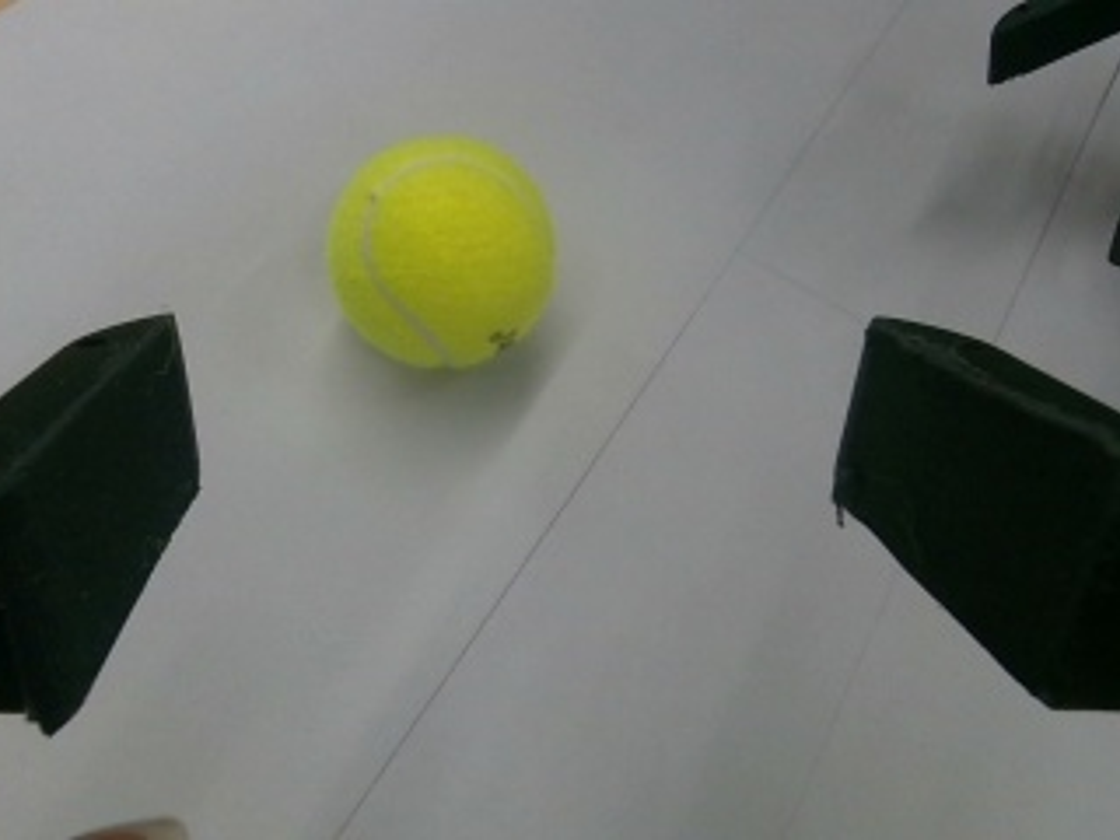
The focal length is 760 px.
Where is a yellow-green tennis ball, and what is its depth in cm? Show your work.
Pixel: (439, 225)
Endpoints: (442, 138), (442, 365)
Size in the image = 365 - 138 = 227 px
Physical size ~ 6.2 cm
Depth = focal length * physical size / size in the image = 760 * 6.2 / 227 = 20.8 cm
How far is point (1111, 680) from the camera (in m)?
0.067
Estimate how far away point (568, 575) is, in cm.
21.5
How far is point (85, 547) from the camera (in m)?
0.074
